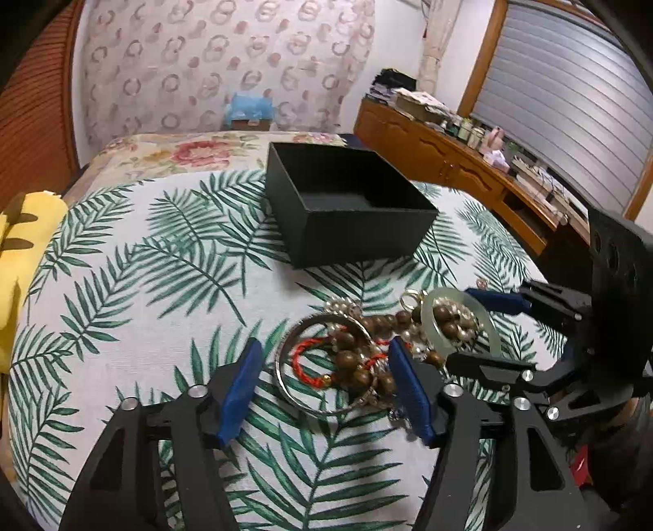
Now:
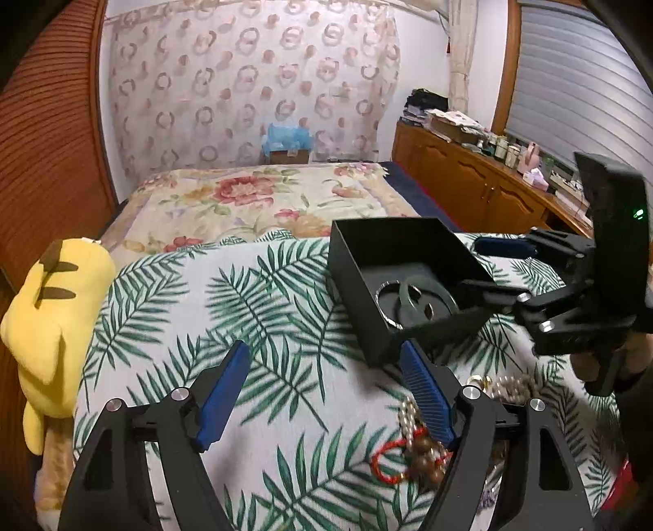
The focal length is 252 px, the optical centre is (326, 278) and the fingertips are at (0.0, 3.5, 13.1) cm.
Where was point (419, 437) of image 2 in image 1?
[344, 331]
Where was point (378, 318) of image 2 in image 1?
[299, 208]
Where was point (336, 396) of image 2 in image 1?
[258, 291]
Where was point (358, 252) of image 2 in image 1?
[293, 170]
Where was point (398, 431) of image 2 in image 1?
[323, 331]
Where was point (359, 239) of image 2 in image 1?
[296, 161]
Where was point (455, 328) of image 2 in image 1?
[386, 241]
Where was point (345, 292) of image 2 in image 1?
[276, 204]
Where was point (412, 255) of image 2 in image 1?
[350, 186]
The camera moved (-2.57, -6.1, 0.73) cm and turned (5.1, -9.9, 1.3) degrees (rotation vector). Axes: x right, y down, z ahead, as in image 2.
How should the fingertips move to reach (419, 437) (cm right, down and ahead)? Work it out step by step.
In image 1: (344, 331)
Lens distortion: too large to triangulate
Depth ≈ 13.9 cm
Right of the camera ≈ 6.4 cm
Down from the camera ≈ 10.9 cm
From the fingertips = (right, down, depth) - fingertips = (6.4, 10.9, 13.9) - (0.0, 3.5, 13.1) = (6.4, 7.4, 0.8) cm
Would the fingertips close on that exact spot? no
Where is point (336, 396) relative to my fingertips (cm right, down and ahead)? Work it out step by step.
In image 1: (258, 291)
Lens distortion: too large to triangulate
Depth ≈ 17.2 cm
Right of the camera ≈ 0.8 cm
Down from the camera ≈ 8.7 cm
From the fingertips = (right, down, depth) - fingertips = (0.8, 8.7, 17.2) - (0.0, 3.5, 13.1) = (0.8, 5.2, 4.1) cm
Would the fingertips close on that exact spot? no
